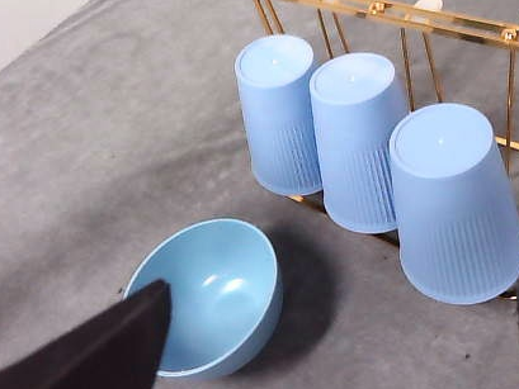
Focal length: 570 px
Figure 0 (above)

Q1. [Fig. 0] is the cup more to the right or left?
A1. right

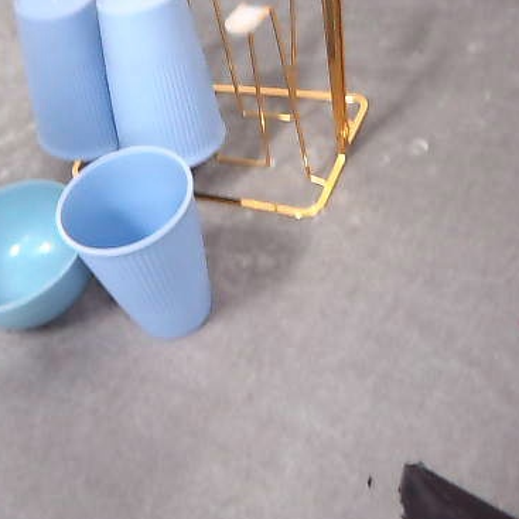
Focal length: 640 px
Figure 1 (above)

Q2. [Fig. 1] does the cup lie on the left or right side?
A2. left

